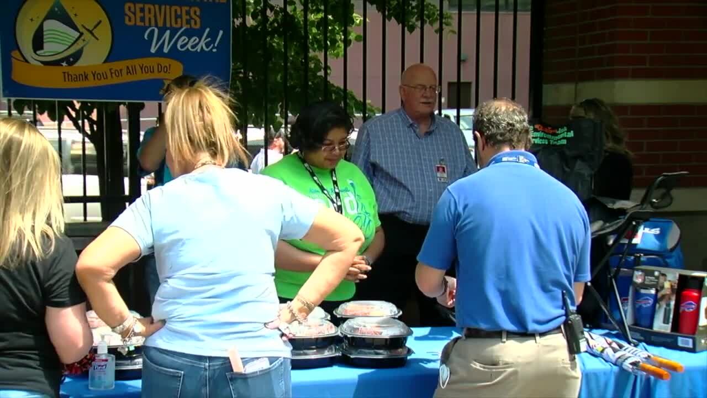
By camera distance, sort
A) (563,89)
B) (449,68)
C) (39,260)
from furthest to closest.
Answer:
1. (449,68)
2. (563,89)
3. (39,260)

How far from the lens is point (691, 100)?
483 cm

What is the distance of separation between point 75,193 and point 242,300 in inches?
288

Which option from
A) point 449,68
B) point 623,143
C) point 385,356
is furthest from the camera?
point 449,68

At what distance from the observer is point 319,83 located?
609 centimetres

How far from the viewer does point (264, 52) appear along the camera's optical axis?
509 cm

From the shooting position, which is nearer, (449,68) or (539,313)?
(539,313)

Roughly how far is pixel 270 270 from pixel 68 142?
6.78 meters

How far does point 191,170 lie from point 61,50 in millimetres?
2506

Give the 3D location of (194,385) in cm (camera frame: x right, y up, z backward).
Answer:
(-43, -50, -222)

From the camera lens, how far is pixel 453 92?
18.3 meters

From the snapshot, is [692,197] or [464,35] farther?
[464,35]

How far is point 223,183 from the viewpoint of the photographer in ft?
7.51

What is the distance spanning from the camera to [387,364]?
3.05m

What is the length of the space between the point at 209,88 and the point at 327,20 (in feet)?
8.87

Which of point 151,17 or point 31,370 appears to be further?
point 151,17

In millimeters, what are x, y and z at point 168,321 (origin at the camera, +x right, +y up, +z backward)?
(-513, -339, -2275)

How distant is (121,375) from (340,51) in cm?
417

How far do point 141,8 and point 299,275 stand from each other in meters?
2.14

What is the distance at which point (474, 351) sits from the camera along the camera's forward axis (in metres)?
2.59

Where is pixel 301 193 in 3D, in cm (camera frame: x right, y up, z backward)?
(-21, 2, -331)

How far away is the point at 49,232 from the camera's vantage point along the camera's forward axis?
2.25 meters

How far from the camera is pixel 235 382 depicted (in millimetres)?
2230
